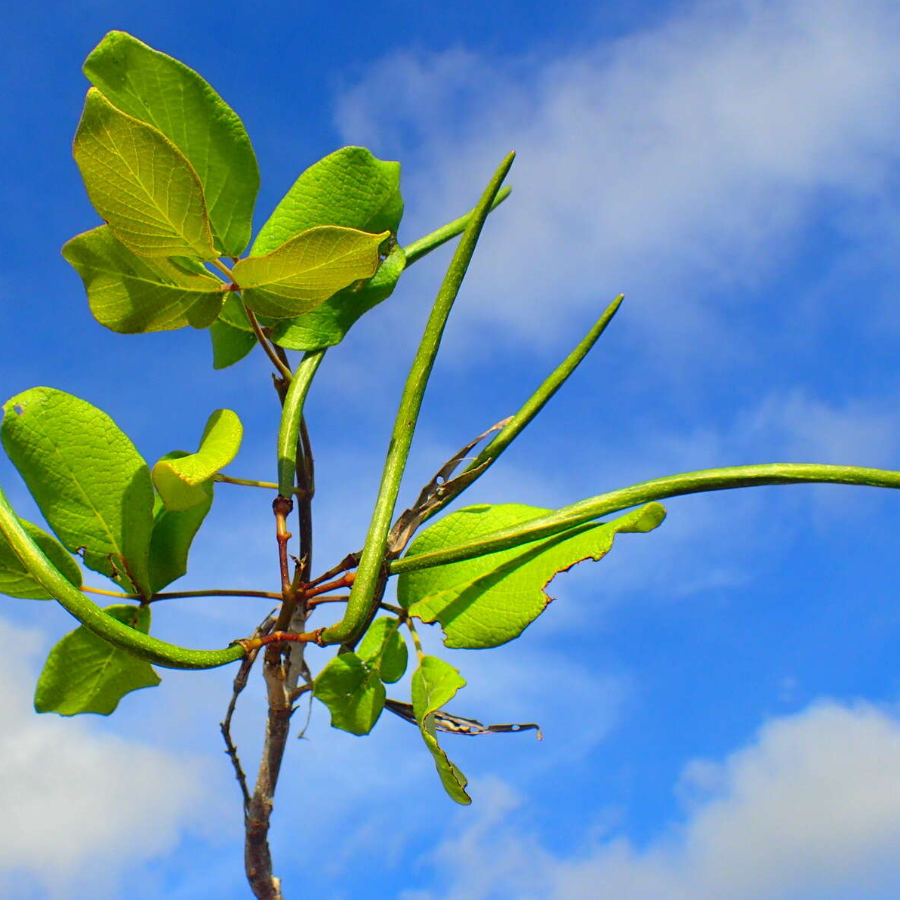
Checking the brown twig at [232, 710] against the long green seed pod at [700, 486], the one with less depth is the long green seed pod.
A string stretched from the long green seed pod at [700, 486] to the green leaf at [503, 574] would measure 46 mm.
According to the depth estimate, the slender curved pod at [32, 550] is 272 mm from the camera.
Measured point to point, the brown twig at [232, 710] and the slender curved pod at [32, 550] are 75 mm apart.
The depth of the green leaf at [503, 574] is 287 mm.
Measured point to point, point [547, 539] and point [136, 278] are 114 mm apart.
